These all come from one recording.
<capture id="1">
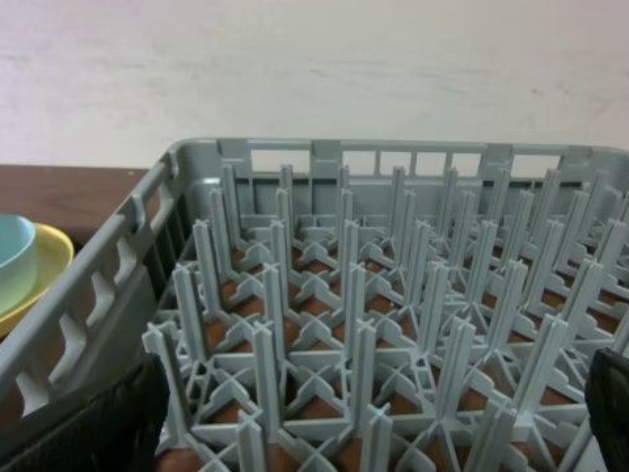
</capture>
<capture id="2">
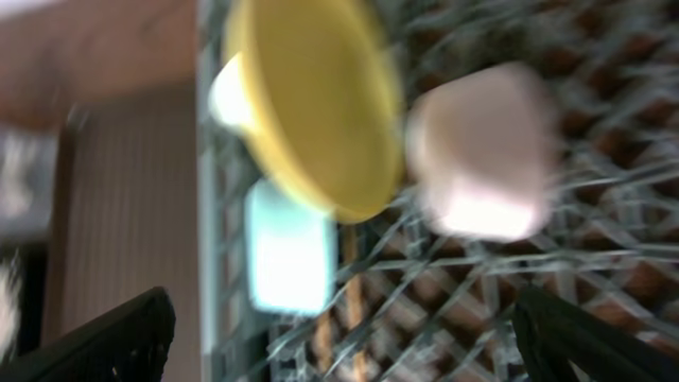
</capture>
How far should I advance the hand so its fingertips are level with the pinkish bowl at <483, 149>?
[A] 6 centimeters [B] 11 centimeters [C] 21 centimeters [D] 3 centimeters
[B]
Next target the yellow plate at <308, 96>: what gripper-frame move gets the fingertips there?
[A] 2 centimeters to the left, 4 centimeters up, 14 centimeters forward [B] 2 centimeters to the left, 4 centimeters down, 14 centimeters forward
[A]
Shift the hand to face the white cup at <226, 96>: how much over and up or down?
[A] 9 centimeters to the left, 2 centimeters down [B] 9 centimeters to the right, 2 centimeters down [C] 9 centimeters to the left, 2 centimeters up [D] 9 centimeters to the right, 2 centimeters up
[C]
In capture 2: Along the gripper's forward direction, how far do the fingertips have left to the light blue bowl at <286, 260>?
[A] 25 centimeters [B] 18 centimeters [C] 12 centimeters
[C]
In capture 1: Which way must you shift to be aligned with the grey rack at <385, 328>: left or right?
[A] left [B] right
[B]
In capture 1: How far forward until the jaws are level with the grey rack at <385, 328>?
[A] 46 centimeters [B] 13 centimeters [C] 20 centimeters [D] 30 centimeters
[C]
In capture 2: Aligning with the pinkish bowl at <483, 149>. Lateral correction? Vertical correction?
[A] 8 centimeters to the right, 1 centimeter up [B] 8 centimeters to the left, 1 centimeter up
[A]
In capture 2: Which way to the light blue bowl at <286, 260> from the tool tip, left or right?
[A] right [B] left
[B]
